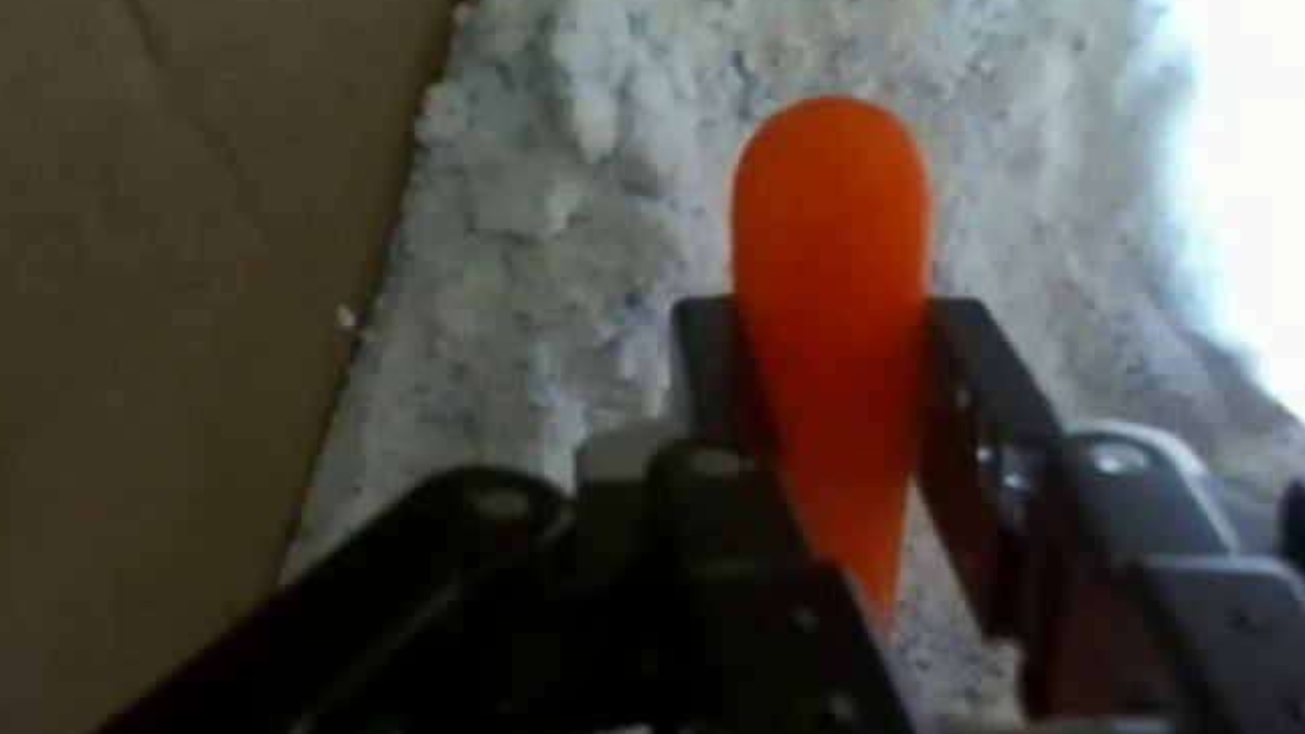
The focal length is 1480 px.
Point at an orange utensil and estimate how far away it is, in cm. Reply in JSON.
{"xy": [832, 193], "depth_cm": 15.4}
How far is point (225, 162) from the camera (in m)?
0.134
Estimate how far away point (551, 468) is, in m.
0.183
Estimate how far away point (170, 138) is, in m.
0.122
